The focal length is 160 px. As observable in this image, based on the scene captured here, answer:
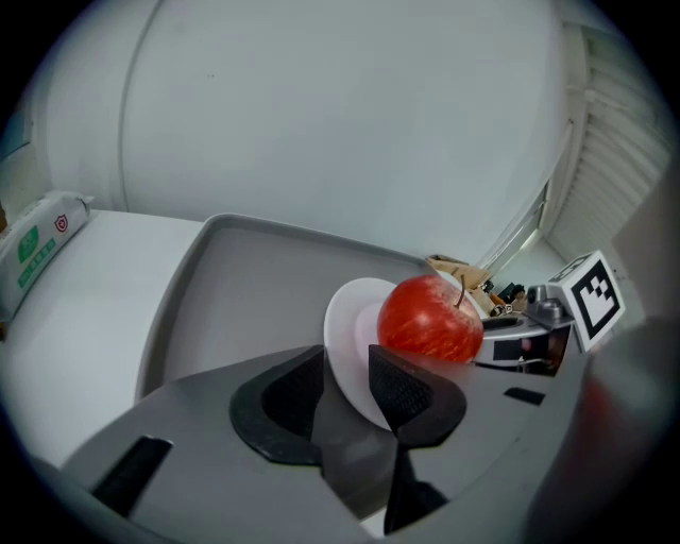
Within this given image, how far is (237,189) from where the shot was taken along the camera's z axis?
261 mm

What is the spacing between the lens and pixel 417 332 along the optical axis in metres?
0.093

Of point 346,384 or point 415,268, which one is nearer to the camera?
point 346,384

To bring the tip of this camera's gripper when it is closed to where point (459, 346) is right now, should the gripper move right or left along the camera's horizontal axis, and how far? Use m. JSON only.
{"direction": "right", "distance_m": 0.065}

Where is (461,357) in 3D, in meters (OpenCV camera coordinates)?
(0.076, 0.056, 0.081)

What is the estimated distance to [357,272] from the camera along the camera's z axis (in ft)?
0.696

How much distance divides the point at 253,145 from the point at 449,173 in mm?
532

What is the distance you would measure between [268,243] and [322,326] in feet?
0.370

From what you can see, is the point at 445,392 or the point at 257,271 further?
the point at 257,271

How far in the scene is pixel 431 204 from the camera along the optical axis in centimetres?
47.4

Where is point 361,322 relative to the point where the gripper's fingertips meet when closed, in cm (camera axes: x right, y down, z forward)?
(0.8, -0.9, 2.3)

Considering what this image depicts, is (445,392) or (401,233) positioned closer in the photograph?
(445,392)

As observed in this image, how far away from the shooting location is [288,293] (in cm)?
14.3

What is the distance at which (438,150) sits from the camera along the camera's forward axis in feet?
1.089

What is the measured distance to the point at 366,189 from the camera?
1.191 ft

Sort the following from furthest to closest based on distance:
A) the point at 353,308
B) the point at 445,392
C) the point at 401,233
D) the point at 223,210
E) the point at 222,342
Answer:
the point at 401,233 > the point at 223,210 > the point at 353,308 > the point at 222,342 > the point at 445,392

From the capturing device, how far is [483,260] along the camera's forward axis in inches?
44.98

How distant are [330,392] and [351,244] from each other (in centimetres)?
19.2

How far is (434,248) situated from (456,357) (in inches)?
27.51

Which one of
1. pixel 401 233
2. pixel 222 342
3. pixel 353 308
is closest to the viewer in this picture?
pixel 222 342

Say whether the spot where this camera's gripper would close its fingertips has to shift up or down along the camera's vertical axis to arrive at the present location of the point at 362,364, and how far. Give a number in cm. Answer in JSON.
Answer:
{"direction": "down", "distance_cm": 2.1}

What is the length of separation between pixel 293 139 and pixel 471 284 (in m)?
1.836

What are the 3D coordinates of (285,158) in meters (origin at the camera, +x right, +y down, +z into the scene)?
(-0.108, -0.212, 0.256)

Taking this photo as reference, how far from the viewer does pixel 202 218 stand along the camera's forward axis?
10.36 inches

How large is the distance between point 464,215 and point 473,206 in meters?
0.060

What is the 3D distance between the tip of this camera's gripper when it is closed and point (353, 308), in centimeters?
3.4

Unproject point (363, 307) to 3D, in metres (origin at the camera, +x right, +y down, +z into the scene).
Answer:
(0.019, 0.033, 0.140)
